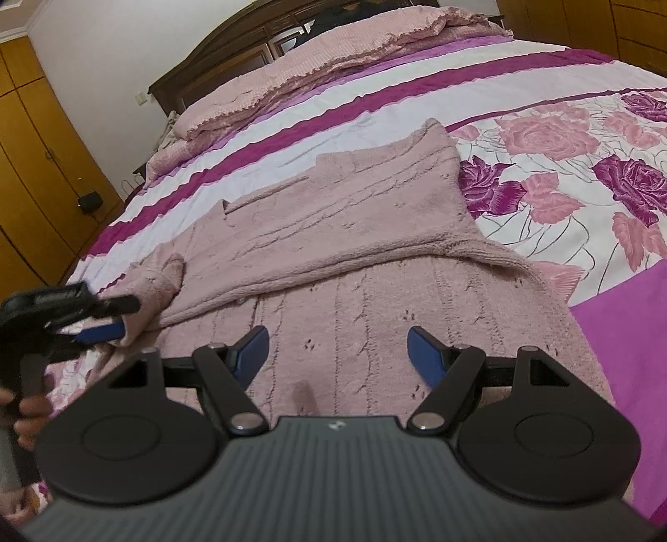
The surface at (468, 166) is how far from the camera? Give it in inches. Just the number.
10.8

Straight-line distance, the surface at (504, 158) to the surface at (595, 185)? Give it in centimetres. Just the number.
9.7

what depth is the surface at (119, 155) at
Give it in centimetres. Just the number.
209.9

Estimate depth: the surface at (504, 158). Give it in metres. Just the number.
0.260

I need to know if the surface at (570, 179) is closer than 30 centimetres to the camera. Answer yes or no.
yes

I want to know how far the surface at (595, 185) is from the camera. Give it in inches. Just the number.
7.3

